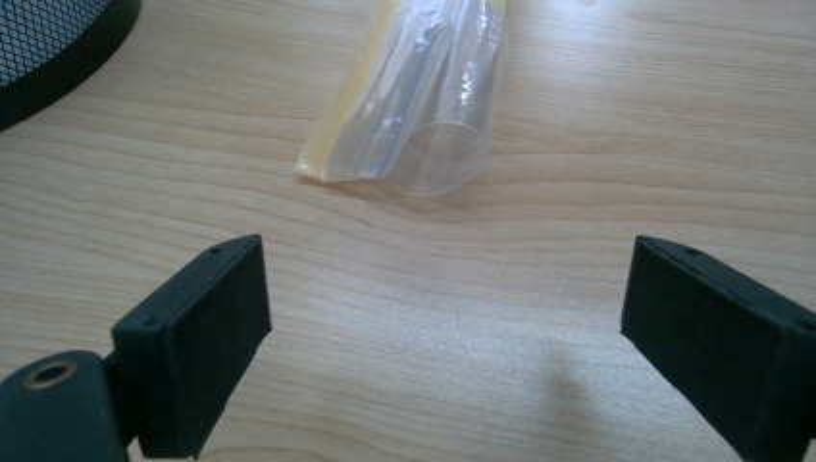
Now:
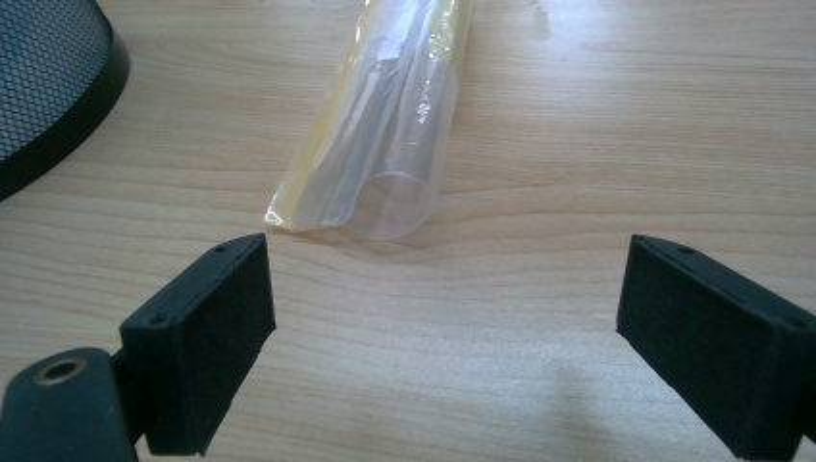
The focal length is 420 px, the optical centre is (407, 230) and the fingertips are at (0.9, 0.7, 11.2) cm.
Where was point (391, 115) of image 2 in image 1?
[442, 64]
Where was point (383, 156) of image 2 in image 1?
[437, 105]
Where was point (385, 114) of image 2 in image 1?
[430, 66]
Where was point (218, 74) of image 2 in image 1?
[240, 14]
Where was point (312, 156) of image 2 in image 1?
[345, 107]
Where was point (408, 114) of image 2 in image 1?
[460, 65]
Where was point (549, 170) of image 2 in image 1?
[595, 138]
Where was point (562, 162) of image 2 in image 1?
[609, 131]
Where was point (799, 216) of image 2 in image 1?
out of view
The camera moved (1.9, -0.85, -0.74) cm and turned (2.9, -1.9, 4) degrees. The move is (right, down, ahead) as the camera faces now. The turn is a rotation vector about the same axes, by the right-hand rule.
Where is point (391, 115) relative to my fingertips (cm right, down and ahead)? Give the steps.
Same point in image 1: (442, 64)
Lens distortion: small
With the camera's turn undone = (442, 64) rotated by (-2.9, 1.9, -4) degrees = (445, 85)
Parallax in x = 445 - 391 = 54 px
Pixels from centre = 445 - 407 = 38 px
Depth = (focal length * move right - pixels from centre * move ahead) / parallax = (420 * 1.9 - 38 * (-0.74)) / 54 = (798 - (-28.12)) / 54 = 826.12 / 54 = 15.3 cm
Right of the camera = (x - centre x) * depth / focal length = (391 - 407) * 15.3 / 420 = -0.6 cm
Down from the camera = (y - centre y) * depth / focal length = (115 - 230) * 15.3 / 420 = -4.2 cm
From the fingertips = (right, down, depth) - fingertips = (-0.6, -4.2, 15.3) - (0.9, 0.7, 11.2) = (-1.5, -4.9, 4.1) cm
Between the fingers? no
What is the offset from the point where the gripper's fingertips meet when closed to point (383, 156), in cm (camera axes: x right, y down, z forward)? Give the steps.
Same point in image 1: (437, 105)
Lens distortion: small
With the camera's turn undone = (437, 105) rotated by (-2.9, 1.9, -4) degrees = (443, 125)
Parallax in x = 443 - 383 = 60 px
Pixels from centre = 443 - 407 = 36 px
Depth = (focal length * move right - pixels from centre * move ahead) / parallax = (420 * 1.9 - 36 * (-0.74)) / 60 = (798 - (-26.64)) / 60 = 824.64 / 60 = 13.7 cm
Right of the camera = (x - centre x) * depth / focal length = (383 - 407) * 13.7 / 420 = -0.8 cm
Down from the camera = (y - centre y) * depth / focal length = (156 - 230) * 13.7 / 420 = -2.4 cm
From the fingertips = (right, down, depth) - fingertips = (-0.8, -2.4, 13.7) - (0.9, 0.7, 11.2) = (-1.7, -3.1, 2.5) cm
Between the fingers? no
